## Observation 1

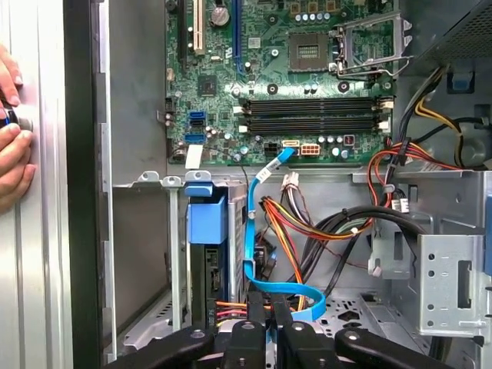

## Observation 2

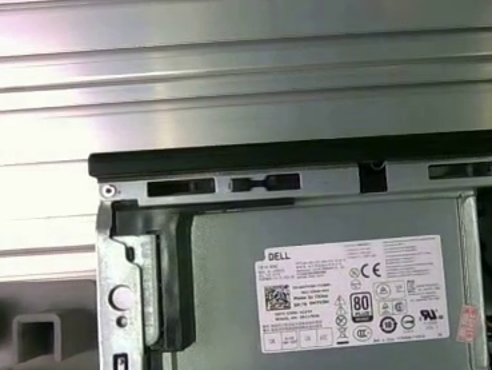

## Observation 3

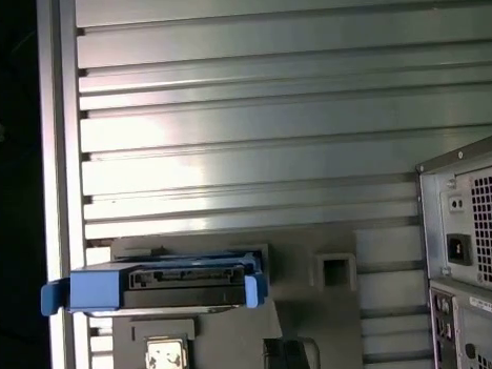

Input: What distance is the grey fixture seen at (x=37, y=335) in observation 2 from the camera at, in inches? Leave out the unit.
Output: 13.8
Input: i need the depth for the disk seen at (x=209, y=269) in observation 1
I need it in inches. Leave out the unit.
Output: 8.1
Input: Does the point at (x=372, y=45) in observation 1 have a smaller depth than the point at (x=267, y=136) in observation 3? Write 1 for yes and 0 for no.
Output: 1
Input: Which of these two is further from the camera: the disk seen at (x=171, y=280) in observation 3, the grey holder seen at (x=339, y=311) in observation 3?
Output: grey holder
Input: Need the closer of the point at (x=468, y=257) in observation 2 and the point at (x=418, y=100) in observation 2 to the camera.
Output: point at (x=468, y=257) in observation 2
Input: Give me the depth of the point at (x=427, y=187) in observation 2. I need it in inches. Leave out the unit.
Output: 8.1
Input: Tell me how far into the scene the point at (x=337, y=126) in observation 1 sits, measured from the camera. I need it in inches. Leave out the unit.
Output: 12.5
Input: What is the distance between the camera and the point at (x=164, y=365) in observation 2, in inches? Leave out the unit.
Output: 8.4
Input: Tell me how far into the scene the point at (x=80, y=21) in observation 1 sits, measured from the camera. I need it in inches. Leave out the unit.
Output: 7.4
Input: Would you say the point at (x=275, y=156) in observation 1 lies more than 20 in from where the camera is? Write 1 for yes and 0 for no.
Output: 0
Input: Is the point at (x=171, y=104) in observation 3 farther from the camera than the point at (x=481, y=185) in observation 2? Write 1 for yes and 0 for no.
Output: 1
